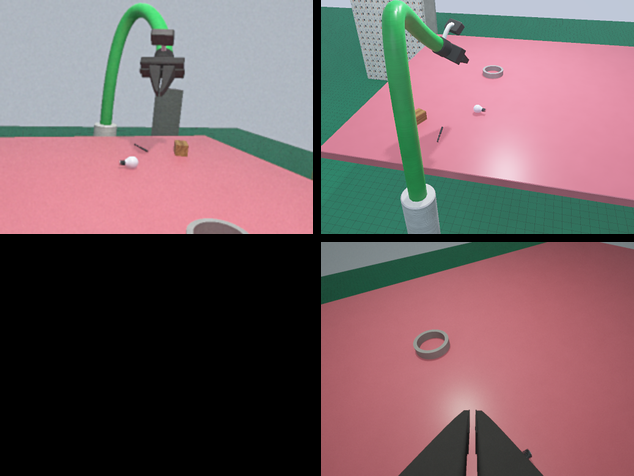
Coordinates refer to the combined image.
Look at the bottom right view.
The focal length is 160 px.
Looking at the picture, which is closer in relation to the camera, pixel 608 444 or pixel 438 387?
pixel 608 444

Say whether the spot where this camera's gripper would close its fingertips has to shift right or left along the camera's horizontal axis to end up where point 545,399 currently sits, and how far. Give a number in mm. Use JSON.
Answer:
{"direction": "right", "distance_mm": 145}

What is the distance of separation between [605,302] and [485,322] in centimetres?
42.8

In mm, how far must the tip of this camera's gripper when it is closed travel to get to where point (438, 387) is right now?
262

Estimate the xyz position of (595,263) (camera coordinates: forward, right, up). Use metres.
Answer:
(0.801, 0.571, 0.467)

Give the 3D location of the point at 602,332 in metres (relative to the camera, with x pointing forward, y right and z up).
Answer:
(0.470, 0.355, 0.076)

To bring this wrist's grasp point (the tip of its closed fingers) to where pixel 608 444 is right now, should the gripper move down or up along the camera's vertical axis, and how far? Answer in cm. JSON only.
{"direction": "down", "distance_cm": 10.0}

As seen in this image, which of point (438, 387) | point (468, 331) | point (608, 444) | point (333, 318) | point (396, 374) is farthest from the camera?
point (333, 318)

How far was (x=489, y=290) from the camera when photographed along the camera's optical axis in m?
0.675

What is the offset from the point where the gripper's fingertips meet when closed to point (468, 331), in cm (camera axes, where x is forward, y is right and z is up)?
(37.5, -2.4, 13.1)

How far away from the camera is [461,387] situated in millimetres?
373

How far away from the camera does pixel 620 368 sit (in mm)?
384

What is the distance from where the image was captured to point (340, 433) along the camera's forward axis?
1.044ft

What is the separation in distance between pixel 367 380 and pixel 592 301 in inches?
29.18

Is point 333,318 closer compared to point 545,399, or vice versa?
point 545,399

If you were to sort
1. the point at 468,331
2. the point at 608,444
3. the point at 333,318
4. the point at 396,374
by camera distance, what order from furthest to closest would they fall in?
the point at 333,318 → the point at 468,331 → the point at 396,374 → the point at 608,444

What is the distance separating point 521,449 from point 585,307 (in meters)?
0.517

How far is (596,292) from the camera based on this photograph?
0.620 m

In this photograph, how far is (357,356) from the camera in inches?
18.01

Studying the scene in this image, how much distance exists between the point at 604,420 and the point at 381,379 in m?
0.483

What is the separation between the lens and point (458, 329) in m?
0.513

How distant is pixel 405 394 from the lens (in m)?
0.368

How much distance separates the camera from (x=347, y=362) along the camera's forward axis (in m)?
0.443

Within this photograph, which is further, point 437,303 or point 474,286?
point 474,286

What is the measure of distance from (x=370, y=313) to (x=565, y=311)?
68.3 centimetres

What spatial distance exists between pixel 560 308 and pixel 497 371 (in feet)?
1.139

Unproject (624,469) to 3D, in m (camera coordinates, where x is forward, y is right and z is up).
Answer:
(0.258, 0.230, -0.173)
